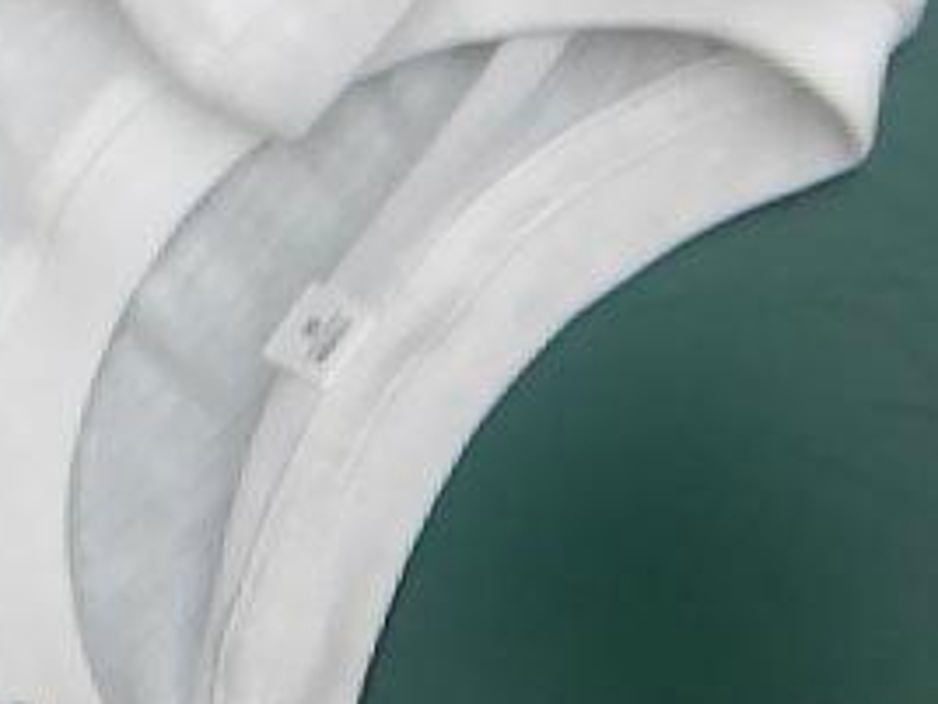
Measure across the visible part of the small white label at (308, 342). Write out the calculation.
Physical size ≈ 1.6 cm
Opposite edges: (290, 371), (342, 292)
Size in the image = sqrt((342 - 290)^2 + (371 - 292)^2) = 95 px
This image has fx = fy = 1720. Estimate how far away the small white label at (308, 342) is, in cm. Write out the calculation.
Distance = focal length * physical size / size in the image = 1720 * 1.6 / 95 = 29.0 cm
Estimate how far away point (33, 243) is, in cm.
29.2
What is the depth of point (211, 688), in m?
0.295
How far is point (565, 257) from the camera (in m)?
0.289
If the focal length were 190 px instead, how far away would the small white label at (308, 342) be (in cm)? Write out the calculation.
Distance = focal length * physical size / size in the image = 190 * 1.6 / 95 = 3.2 cm
